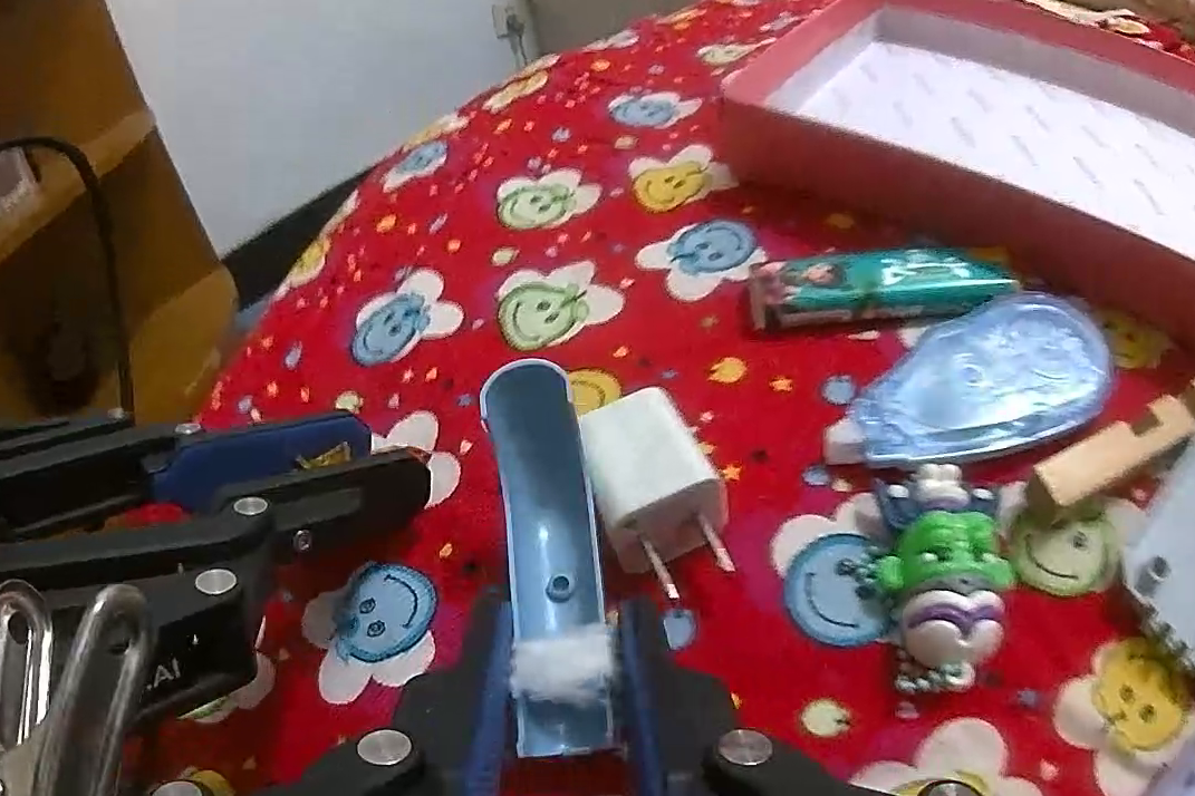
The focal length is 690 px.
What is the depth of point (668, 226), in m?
0.22
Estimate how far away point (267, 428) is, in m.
0.16
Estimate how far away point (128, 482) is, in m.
0.14
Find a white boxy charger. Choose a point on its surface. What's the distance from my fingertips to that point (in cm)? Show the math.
Where the fingertips would meet: pixel (576, 631), depth ≈ 12.9 cm
White boxy charger: pixel (658, 489), depth ≈ 13.6 cm
Forward = object depth - fingertip depth = 13.6 - 12.9 = 0.7 cm
Right of the fingertips ≈ 1.6 cm
Down from the fingertips ≈ -2.7 cm
Total distance = √(forward² + right² + down²) = √(0.7² + 1.6² + (-2.7)²) = 3.2 cm
